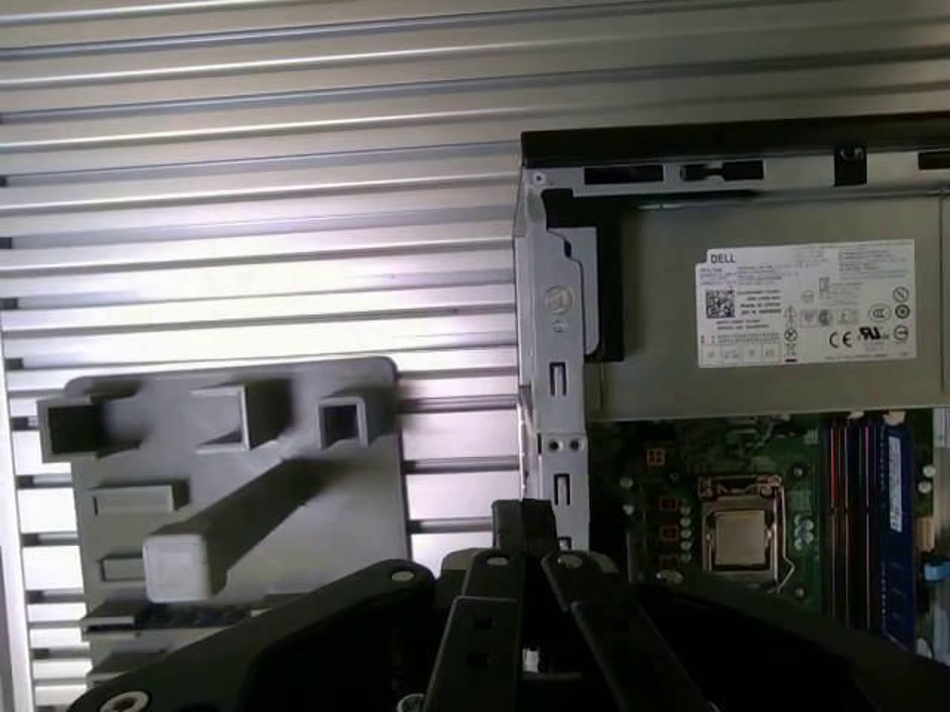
the white label at pixel column 787, row 304 span: 3.1 in.
grip width for the white label at pixel column 787, row 304: 1.7 in.
the white label at pixel column 787, row 304 depth value: 8.2 in.
